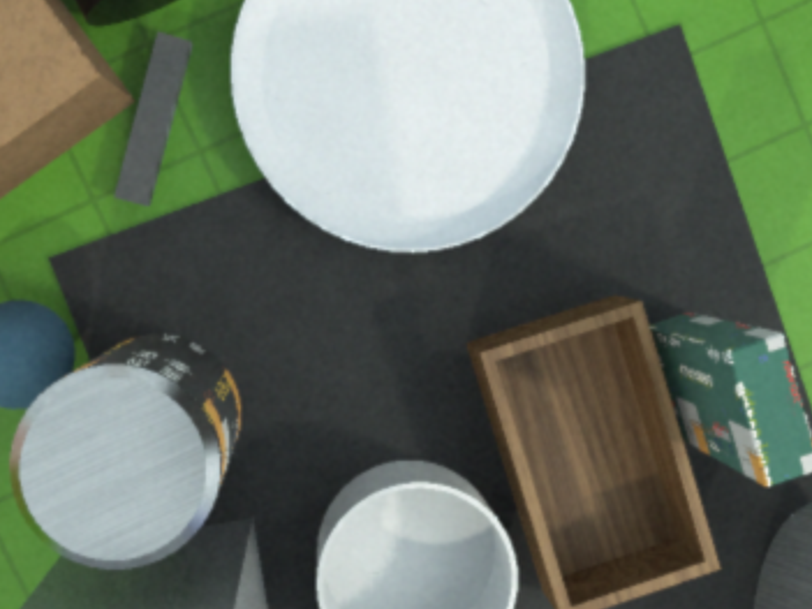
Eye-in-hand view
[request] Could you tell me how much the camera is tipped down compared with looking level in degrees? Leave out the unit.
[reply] 84
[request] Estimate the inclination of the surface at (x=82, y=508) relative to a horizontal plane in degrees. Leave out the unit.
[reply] 0
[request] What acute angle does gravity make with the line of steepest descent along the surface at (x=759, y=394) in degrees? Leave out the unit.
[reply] 90
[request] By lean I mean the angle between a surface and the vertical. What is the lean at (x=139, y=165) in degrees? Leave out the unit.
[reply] 90
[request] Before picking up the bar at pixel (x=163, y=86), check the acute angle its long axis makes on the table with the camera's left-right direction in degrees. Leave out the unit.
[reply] 75
